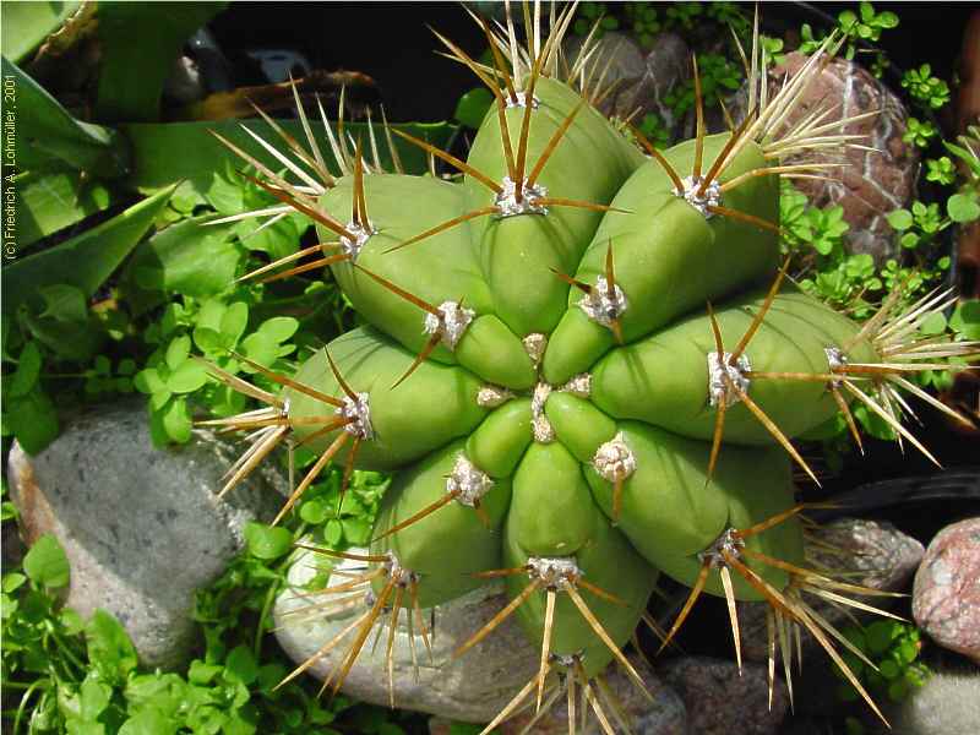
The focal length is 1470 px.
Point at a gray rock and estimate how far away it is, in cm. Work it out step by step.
Position in the image: (137, 521)
Edges: (59, 437), (201, 584)
Apparent size = sqrt((201 - 59)^2 + (584 - 437)^2) = 204 px
True size: about 5.8 cm
Distance = focal length * true size / apparent size = 1470 * 5.8 / 204 = 41.8 cm
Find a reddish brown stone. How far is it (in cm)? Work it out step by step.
Position in the image: (864, 168)
Edges: (834, 60), (891, 256)
Apparent size = sqrt((891 - 834)^2 + (256 - 60)^2) = 204 px
True size: about 5.9 cm
Distance = focal length * true size / apparent size = 1470 * 5.9 / 204 = 42.5 cm
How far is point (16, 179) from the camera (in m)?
0.416
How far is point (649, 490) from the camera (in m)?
0.309
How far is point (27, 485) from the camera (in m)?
0.438
